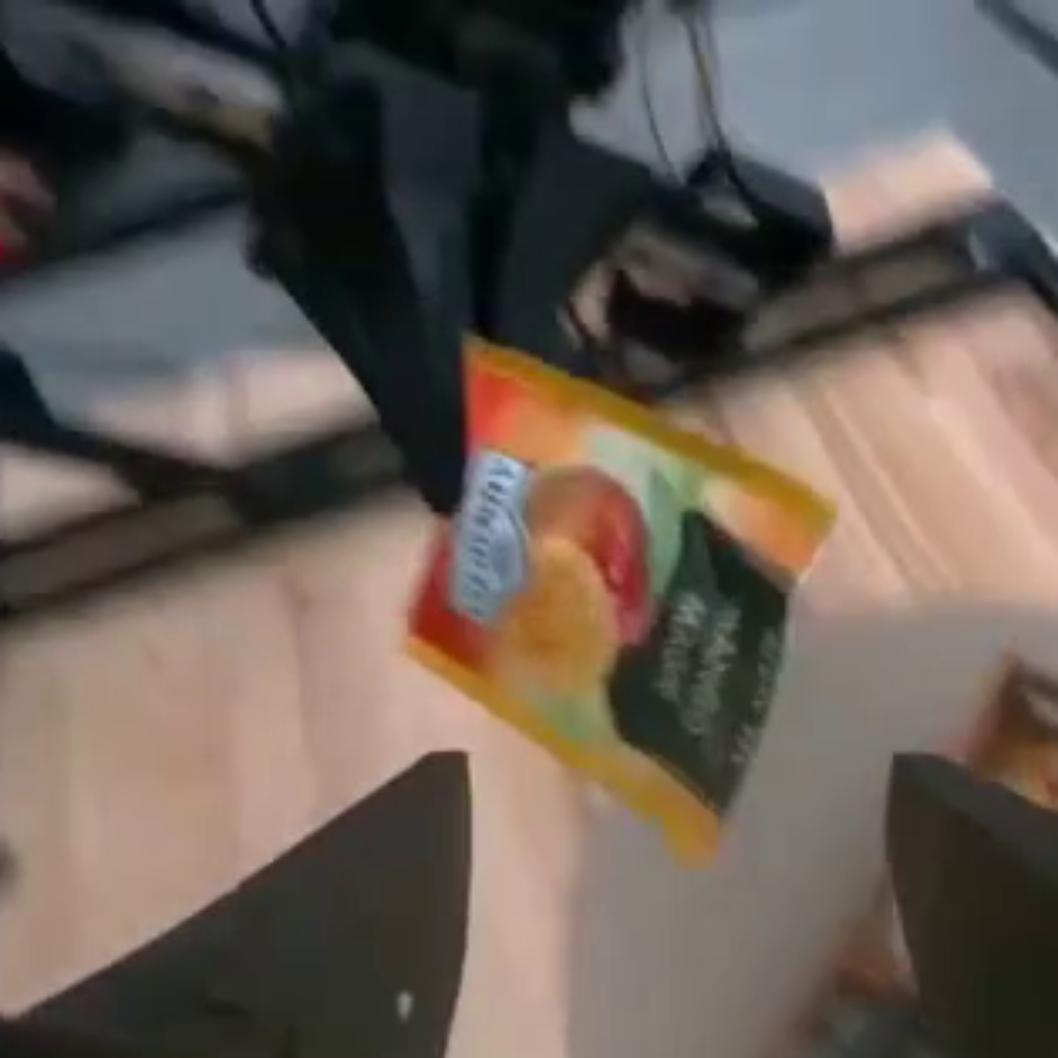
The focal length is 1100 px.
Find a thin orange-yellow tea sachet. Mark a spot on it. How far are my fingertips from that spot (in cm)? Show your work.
Where the fingertips would meet: at (692, 800), depth ≈ 10.9 cm
Thin orange-yellow tea sachet: at (631, 540), depth ≈ 17.2 cm
Forward = object depth - fingertip depth = 17.2 - 10.9 = 6.3 cm
Right of the fingertips ≈ -0.3 cm
Down from the fingertips ≈ -3.0 cm
Total distance = √(forward² + right² + down²) = √(6.3² + (-0.3)² + (-3.0)²) = 7.0 cm
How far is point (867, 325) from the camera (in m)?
0.72
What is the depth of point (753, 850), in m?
0.54
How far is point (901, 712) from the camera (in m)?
0.56
